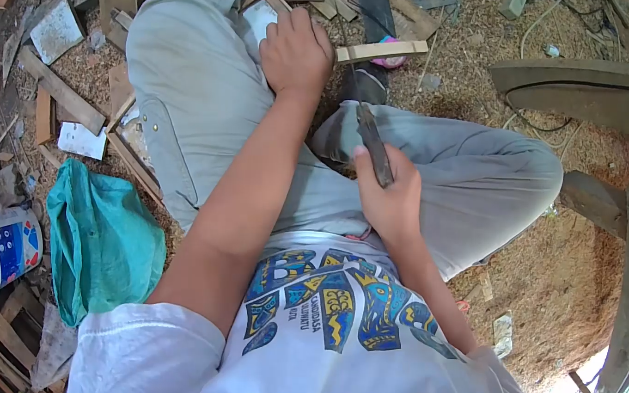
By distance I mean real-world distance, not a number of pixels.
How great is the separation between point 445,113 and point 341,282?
0.62 meters

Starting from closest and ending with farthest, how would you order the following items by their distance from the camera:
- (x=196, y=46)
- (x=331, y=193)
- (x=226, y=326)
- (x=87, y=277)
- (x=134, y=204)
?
(x=226, y=326) → (x=196, y=46) → (x=331, y=193) → (x=87, y=277) → (x=134, y=204)

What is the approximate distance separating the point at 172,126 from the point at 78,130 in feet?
2.00

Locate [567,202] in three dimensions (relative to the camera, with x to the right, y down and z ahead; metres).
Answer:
(0.847, -0.016, 0.673)

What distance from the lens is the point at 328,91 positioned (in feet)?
2.14

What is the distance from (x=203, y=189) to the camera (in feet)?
1.15

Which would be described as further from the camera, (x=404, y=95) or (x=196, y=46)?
(x=404, y=95)

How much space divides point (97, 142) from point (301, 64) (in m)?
0.62

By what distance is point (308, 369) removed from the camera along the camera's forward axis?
14.2cm

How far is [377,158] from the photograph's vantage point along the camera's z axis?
1.063 ft

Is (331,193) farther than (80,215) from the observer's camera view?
No

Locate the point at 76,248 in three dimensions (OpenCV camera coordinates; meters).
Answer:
(-0.524, 0.089, 0.453)

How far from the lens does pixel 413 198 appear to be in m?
0.33

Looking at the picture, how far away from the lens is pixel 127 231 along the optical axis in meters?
0.61

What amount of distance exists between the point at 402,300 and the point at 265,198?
17.8cm

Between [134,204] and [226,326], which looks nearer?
[226,326]

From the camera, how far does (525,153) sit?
1.250 ft

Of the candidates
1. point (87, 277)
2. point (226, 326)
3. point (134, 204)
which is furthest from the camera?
point (134, 204)

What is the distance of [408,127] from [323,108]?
0.733 feet

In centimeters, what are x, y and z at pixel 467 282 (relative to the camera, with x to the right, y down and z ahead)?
(51.4, 27.8, 82.2)

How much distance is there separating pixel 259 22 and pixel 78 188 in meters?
0.58

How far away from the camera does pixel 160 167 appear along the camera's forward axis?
1.111ft

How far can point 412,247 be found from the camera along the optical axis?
0.33 metres
